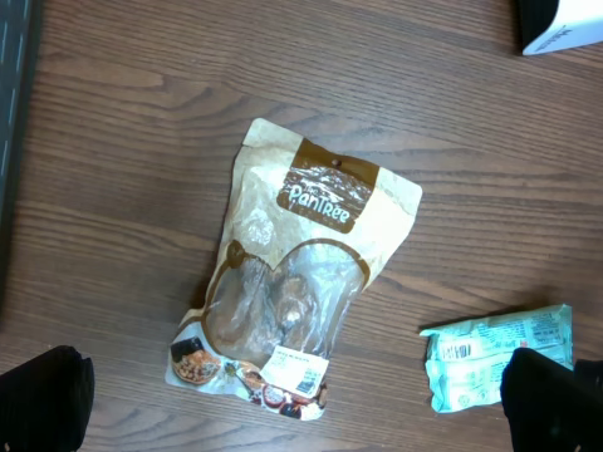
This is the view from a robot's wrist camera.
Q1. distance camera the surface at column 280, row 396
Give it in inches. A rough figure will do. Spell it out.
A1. Thirteen inches

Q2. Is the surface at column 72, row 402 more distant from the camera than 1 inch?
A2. Yes

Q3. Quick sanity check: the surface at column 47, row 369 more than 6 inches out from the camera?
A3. No

